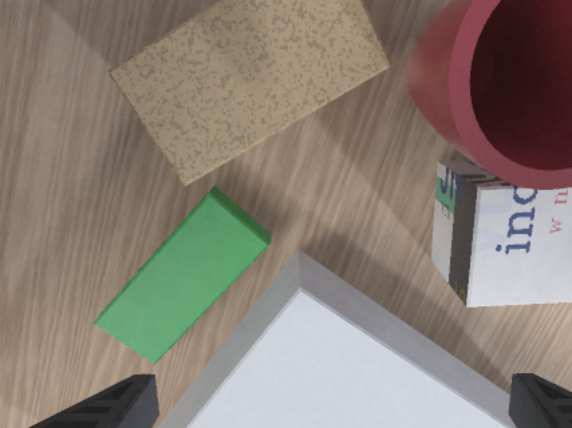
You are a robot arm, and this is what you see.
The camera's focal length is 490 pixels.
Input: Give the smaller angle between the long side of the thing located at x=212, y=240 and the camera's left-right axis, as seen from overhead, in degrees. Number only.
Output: 48
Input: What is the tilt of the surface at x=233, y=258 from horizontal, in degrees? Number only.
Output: 0
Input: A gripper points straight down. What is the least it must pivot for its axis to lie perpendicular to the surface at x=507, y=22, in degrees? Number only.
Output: 82
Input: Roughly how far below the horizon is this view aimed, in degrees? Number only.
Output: 74
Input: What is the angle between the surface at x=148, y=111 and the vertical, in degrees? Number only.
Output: 89
